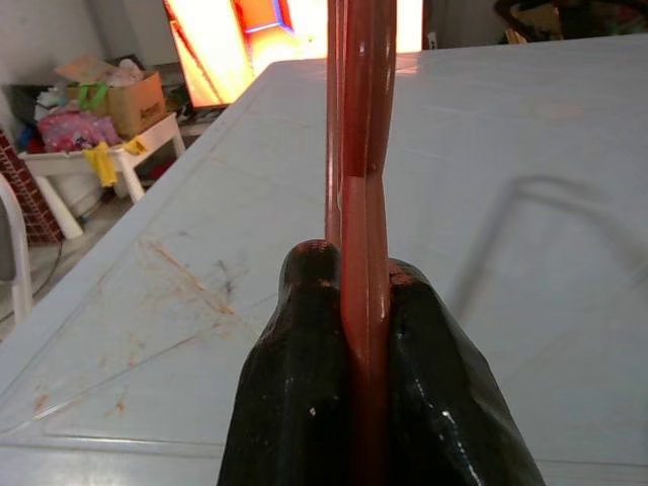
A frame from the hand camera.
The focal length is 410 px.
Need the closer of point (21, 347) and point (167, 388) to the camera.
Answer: Point (167, 388).
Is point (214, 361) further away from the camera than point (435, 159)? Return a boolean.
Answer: False
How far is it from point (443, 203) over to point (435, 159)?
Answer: 8.1 centimetres.
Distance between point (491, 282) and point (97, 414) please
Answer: 21.9 centimetres.
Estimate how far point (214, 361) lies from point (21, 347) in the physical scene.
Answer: 12.3 centimetres.
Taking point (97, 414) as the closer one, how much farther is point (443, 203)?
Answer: 11.2 centimetres.
